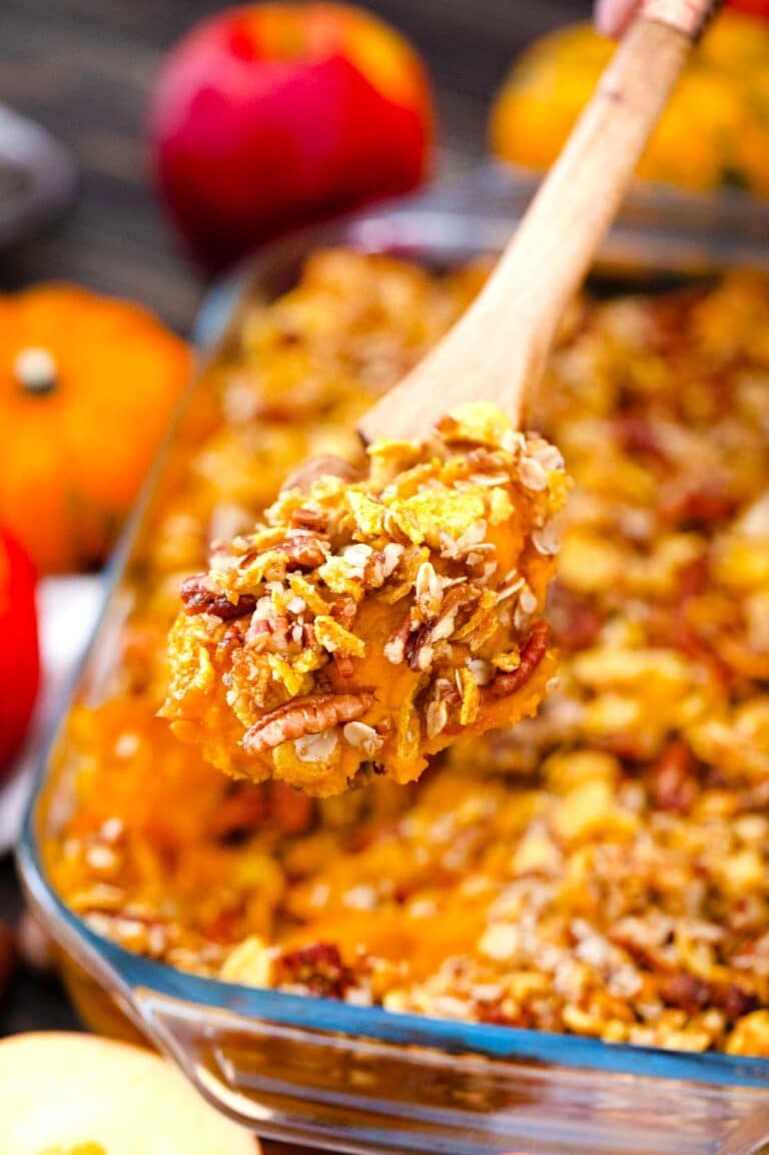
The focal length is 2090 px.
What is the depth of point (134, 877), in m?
0.475
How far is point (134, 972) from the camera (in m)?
0.440
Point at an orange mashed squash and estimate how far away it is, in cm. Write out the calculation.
Pixel: (375, 611)
Edges: (195, 742), (563, 469)
Span in pixels = √((563 − 195)² + (742 − 469)²) = 458 px
Actual span ≈ 8.8 cm
Depth = focal length × actual span ÷ span in pixels = 2090 × 8.8 ÷ 458 = 40.2 cm
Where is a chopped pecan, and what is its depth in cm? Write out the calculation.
Pixel: (303, 718)
Edges: (242, 740), (373, 695)
Span in pixels = √((373 − 242)² + (740 − 695)²) = 139 px
Actual span ≈ 2.6 cm
Depth = focal length × actual span ÷ span in pixels = 2090 × 2.6 ÷ 139 = 39.1 cm
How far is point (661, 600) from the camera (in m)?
0.527
